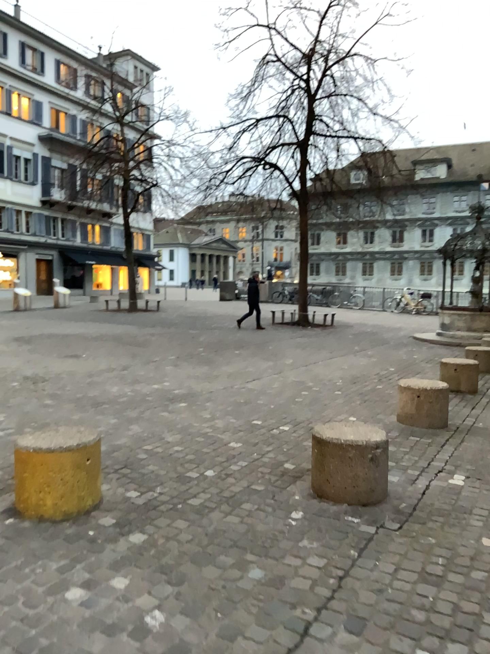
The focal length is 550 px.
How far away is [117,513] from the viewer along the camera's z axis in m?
3.18

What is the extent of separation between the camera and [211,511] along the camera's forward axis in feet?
10.7

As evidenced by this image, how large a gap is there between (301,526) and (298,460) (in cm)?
112

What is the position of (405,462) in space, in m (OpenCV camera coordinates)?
(1.25, 1.10, 4.22)

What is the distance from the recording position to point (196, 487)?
3.59 m

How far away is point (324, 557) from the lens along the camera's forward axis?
8.95 feet

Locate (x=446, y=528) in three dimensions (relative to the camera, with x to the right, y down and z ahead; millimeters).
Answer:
(1140, 1174, 3066)

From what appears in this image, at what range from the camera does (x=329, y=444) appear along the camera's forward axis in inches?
134

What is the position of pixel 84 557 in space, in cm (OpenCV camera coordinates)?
(-79, 117, 269)

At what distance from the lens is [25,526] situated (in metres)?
3.00

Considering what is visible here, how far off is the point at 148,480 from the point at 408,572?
1.81 metres

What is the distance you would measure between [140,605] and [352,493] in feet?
5.00

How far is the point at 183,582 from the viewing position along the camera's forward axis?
8.19 ft

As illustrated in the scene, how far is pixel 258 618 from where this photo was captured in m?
2.23

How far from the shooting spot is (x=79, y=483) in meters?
3.10
